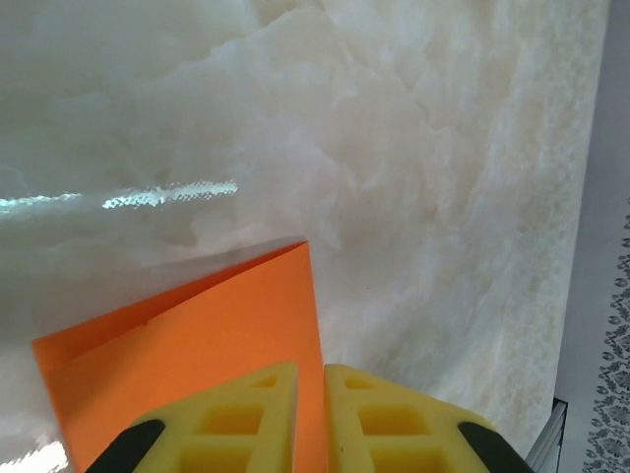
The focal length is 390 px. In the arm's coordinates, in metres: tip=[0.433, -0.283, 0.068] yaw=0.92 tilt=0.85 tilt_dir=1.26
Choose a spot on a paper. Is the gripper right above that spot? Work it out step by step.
Paper: pixel (196, 345)
Spot straight below the gripper: (203, 324)
Offset right in the image ≈ -0.003 m
Offset up in the image ≈ -0.006 m
Image right, in the arm's axes = (cos(yaw), sin(yaw)) = (cos(0.92), sin(0.92)) = (0.606, 0.796)
Image up, in the arm's axes = (-sin(yaw), cos(yaw)) = (-0.796, 0.606)
Move = offset right × image right + offset up × image up = -0.003 × (0.606, 0.796) + (-0.006) × (-0.796, 0.606) = (0.003, -0.006) m
Goal = tip + move = (0.433, -0.283) + (0.003, -0.006) = (0.436, -0.289) m
Length of the move = √(0.003² + (-0.006)²) = 0.007 m
Lined up (within 0.02 m)? 0.007 < 0.02, so yes
